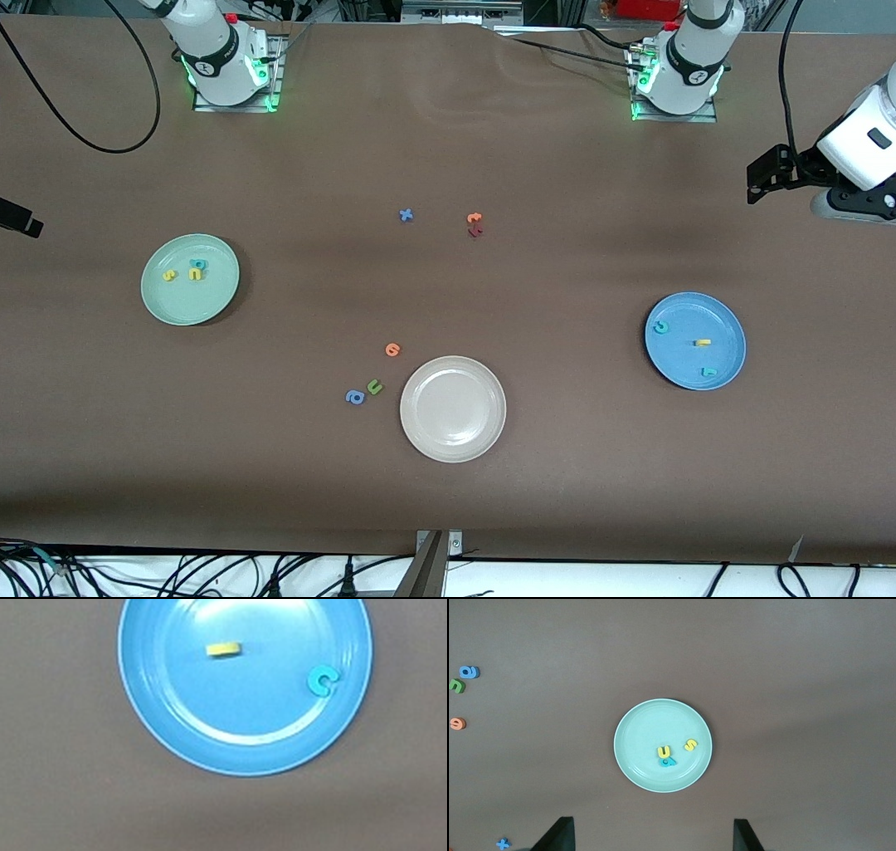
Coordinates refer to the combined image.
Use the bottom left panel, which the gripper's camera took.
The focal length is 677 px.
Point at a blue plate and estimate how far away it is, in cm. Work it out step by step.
Location: (152, 688)
Edge pixels: (119, 648), (373, 648)
Size in the image = 373 - 119 = 254 px
True size ≈ 19.7 cm
Depth = focal length * true size / size in the image = 677 * 19.7 / 254 = 52.5 cm
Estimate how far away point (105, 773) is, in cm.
55.9
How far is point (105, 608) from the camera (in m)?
0.538
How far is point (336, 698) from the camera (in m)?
0.544
